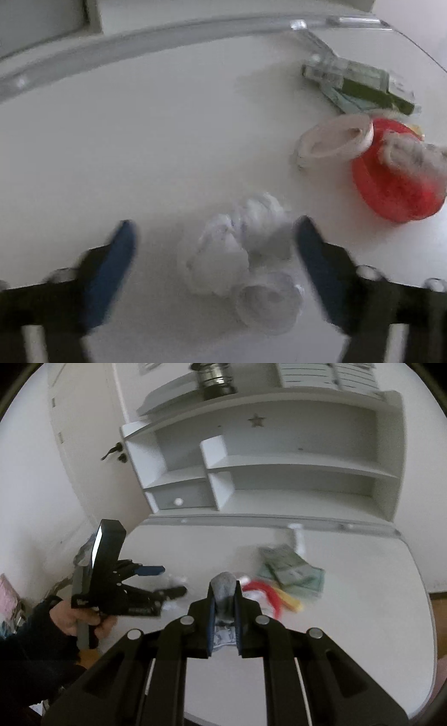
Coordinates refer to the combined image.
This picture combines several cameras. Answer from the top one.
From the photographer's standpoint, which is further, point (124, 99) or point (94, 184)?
point (124, 99)

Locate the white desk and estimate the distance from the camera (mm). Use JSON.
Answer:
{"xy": [83, 156], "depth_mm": 154}

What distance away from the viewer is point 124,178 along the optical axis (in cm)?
15.0

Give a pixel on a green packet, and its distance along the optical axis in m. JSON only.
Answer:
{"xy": [366, 87], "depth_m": 0.178}

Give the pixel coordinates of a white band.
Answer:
[336, 139]

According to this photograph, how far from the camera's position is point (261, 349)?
0.110 meters

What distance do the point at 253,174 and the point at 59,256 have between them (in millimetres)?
124

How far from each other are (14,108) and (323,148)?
9.90 inches

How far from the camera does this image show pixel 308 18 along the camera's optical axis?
306 millimetres

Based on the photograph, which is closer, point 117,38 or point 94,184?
point 94,184

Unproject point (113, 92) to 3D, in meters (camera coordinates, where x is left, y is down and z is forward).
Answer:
(0.087, -0.069, 0.187)

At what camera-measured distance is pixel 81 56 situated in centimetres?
20.9

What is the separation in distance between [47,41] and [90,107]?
14.7cm

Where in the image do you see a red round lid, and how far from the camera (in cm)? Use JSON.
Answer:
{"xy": [396, 185], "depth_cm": 15.0}

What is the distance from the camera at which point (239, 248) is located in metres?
0.103

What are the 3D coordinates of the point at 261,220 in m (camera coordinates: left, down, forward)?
(-0.016, 0.017, 0.114)

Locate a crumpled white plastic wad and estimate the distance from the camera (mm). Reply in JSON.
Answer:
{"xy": [238, 254], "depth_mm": 100}

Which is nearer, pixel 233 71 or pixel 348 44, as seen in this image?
pixel 233 71

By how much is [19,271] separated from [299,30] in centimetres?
32.8

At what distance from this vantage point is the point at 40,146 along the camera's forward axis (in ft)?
0.501

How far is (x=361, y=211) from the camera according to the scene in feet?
0.508

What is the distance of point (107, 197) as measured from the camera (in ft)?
0.466
